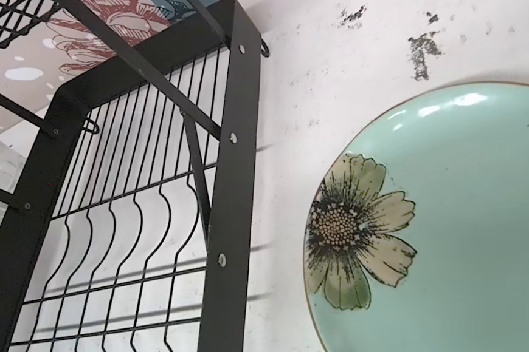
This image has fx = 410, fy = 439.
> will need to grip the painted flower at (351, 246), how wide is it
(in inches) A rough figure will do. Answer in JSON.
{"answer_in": 2}
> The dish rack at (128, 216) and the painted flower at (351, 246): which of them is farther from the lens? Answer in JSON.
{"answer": "dish rack"}
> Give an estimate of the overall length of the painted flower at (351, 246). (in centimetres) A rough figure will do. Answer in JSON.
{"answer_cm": 10}
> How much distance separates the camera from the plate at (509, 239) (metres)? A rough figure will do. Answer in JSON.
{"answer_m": 0.23}
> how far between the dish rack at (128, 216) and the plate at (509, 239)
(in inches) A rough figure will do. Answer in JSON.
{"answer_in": 13}
